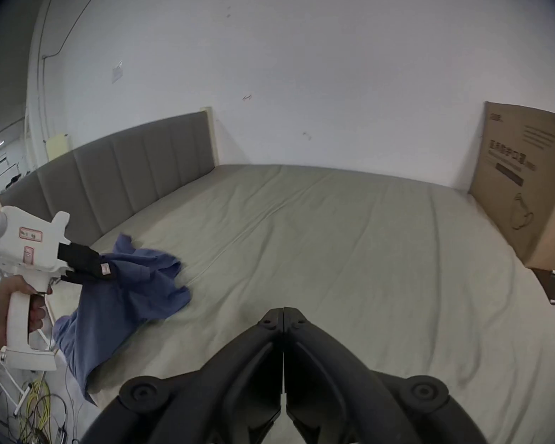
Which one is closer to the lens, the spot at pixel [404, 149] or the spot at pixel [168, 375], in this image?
spot at pixel [168, 375]
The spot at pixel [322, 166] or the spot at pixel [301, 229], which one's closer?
spot at pixel [301, 229]
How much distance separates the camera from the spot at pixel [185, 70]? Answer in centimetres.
96.6
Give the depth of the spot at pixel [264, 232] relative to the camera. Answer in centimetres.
53.7
